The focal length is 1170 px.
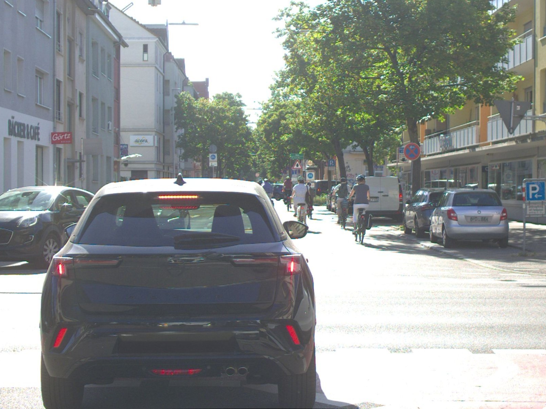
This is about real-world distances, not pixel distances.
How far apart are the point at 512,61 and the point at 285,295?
34.5m

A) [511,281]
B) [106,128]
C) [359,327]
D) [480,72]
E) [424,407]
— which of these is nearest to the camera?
[424,407]

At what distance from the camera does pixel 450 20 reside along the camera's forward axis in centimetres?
3649

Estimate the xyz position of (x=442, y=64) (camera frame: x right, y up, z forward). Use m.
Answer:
(5.31, 4.34, 36.69)

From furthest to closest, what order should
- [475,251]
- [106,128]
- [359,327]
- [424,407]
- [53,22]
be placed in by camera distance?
[106,128] > [53,22] > [475,251] > [359,327] > [424,407]

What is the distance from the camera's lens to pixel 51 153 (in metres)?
46.0

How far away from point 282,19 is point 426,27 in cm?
3664

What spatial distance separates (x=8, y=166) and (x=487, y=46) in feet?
54.1

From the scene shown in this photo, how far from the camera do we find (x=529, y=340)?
11.2m

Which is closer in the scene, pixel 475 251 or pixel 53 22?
pixel 475 251

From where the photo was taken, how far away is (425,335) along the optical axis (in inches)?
452

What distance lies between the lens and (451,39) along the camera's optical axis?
3576 cm

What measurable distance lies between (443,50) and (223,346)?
103 feet

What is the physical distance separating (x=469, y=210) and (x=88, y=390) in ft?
74.4

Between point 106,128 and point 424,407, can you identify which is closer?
point 424,407

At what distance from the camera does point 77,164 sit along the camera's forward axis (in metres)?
50.4

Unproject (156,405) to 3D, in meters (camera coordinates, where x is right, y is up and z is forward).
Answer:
(-0.76, -1.31, 7.66)

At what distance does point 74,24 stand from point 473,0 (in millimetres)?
20054

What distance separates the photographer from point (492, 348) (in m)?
10.7

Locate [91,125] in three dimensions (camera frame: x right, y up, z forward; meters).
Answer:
(-8.59, 3.74, 55.34)

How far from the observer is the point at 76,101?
165ft

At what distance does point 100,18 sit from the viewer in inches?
2258

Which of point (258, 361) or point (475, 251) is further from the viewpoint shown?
point (475, 251)
